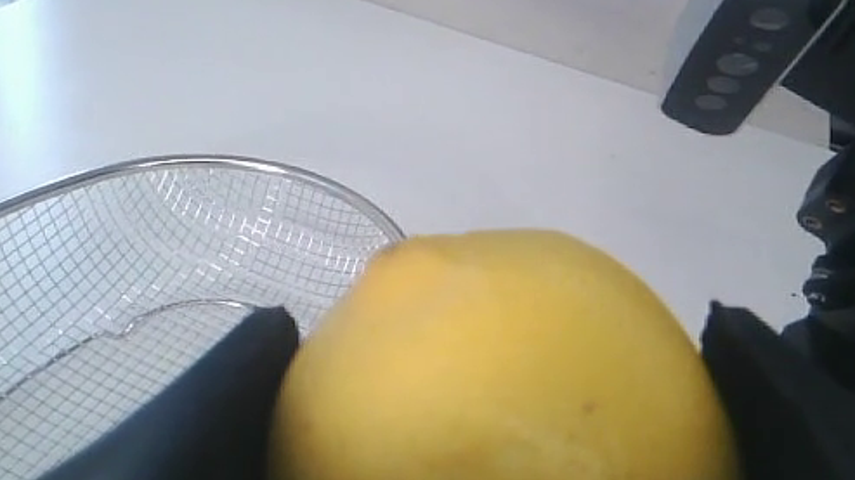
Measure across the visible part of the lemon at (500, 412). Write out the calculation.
Real size ≈ 5.1 cm
Edges: (276, 412), (722, 412)
Apparent size = 722 - 276 = 446 px
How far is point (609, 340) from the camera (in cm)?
9.7
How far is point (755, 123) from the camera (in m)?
0.70
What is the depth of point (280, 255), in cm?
41.6
